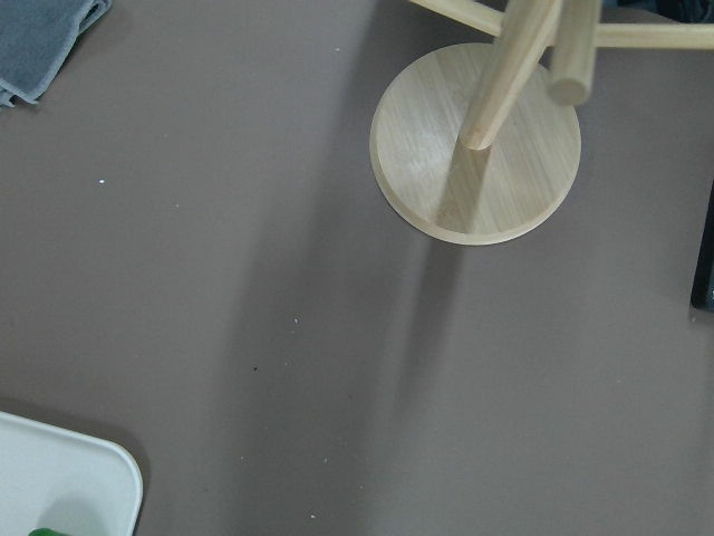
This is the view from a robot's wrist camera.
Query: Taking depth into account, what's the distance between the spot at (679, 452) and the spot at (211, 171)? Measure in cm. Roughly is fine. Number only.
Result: 38
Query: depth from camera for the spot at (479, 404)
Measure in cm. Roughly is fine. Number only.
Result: 36
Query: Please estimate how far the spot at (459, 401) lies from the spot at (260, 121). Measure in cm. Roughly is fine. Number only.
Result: 25
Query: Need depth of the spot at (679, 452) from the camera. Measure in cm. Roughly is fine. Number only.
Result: 35
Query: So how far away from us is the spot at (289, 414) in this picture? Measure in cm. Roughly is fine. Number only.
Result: 36
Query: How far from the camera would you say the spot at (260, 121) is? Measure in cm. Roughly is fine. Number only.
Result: 39
